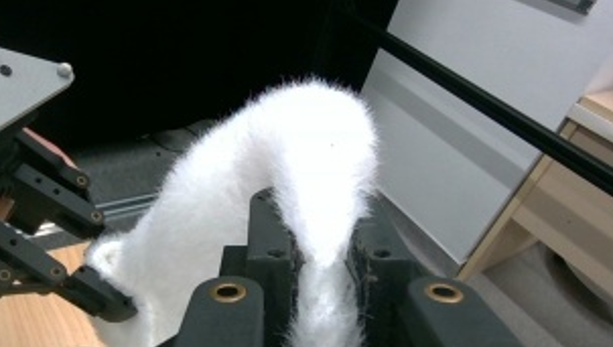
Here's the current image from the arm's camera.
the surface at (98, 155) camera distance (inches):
66.2
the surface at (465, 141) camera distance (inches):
58.4
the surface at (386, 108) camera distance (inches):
67.1
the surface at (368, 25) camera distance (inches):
52.4
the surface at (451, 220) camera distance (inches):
62.4
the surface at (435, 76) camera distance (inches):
46.4
